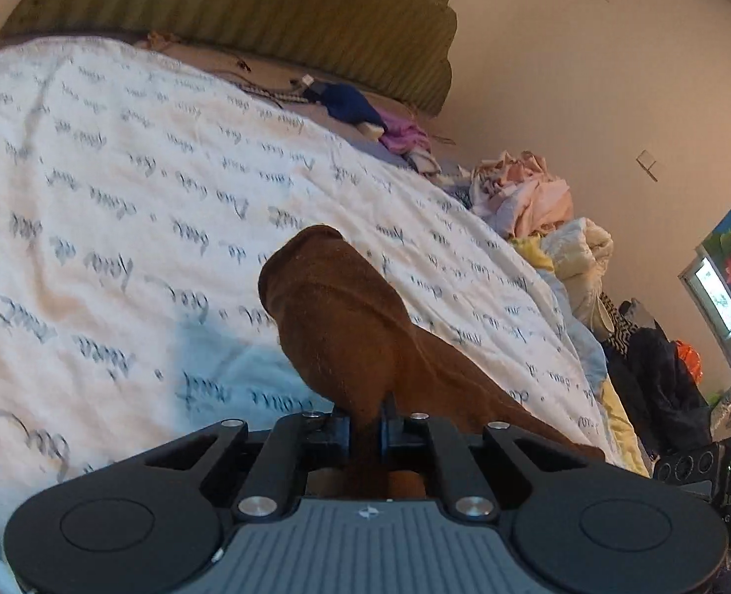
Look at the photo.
Tell me how far into the scene the brown cloth at column 342, row 318 sits, measured from the camera. [centimeters] Round it. 15 centimetres
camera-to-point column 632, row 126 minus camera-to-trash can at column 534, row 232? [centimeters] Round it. I can't spot any trash can.
Distance of the white bed cover at column 124, row 189 from camera < 34 centimetres? Yes
